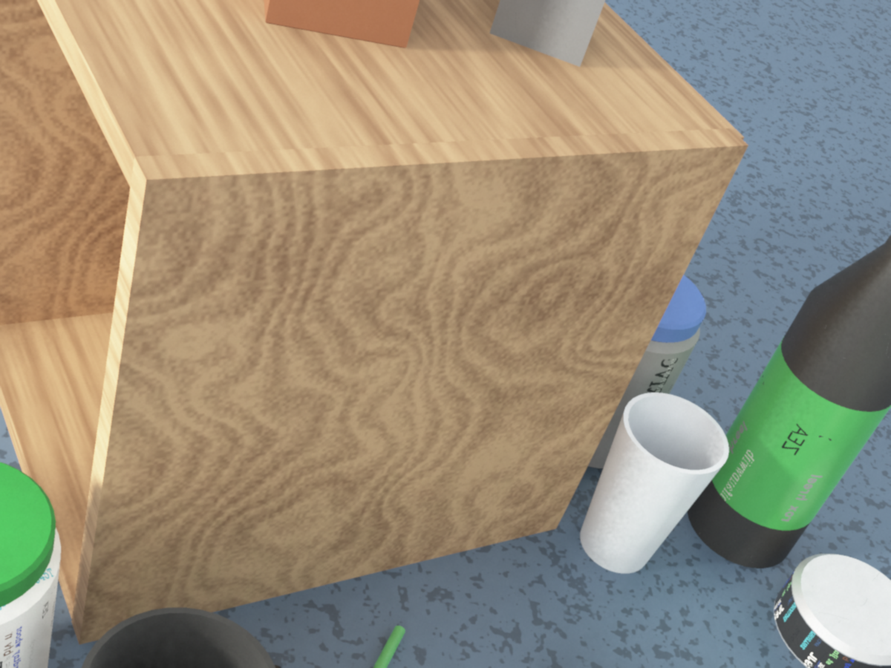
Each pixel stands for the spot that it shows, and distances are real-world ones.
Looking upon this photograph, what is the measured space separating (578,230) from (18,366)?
0.372m

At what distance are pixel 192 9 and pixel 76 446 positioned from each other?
28.6 centimetres

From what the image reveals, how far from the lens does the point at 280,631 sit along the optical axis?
2.287ft

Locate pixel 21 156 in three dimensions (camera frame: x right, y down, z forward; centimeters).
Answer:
(-24.3, -10.2, 71.7)

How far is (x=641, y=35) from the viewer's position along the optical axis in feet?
4.709

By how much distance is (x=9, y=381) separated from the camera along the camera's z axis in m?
0.761

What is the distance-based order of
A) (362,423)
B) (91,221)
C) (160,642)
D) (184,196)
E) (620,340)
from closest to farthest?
(184,196)
(160,642)
(362,423)
(620,340)
(91,221)

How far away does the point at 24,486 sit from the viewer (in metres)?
0.548

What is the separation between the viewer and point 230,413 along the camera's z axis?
0.586 m

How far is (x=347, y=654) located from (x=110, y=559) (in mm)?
152

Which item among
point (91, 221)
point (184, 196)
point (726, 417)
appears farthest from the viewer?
point (726, 417)

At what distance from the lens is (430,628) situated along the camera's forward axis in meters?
0.726

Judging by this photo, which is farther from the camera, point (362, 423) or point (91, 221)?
point (91, 221)

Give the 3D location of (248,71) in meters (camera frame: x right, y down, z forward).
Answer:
(-0.087, -0.115, 0.551)

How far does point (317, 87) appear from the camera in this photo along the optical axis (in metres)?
0.556

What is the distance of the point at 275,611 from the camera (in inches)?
27.80

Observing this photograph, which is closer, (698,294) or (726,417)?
(698,294)

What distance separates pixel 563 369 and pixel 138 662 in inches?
10.66

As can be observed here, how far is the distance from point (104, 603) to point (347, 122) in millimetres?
284

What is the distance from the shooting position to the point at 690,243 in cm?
66.3

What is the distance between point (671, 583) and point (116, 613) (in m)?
0.352

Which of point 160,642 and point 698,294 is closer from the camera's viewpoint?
point 160,642

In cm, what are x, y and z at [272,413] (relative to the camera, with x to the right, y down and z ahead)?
(-8.3, 3.8, 60.0)
